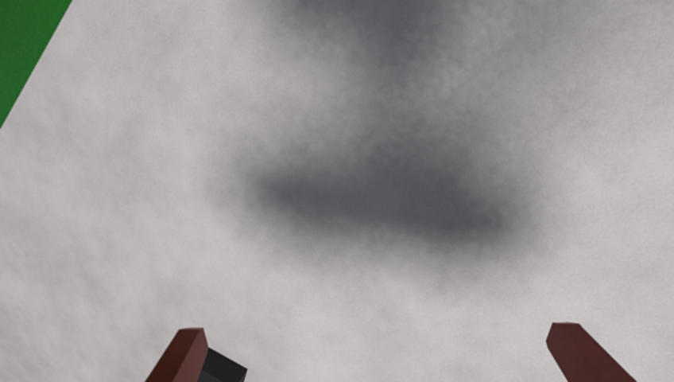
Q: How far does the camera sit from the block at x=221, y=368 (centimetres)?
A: approximately 21.7 centimetres
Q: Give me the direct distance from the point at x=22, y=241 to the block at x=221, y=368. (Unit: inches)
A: approximately 7.6 inches
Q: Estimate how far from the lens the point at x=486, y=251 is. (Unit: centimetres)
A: approximately 15.0 centimetres
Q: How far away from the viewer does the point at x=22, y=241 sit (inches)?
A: approximately 10.1 inches
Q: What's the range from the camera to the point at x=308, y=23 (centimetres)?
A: approximately 14.5 centimetres
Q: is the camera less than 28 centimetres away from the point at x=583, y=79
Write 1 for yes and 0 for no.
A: 1
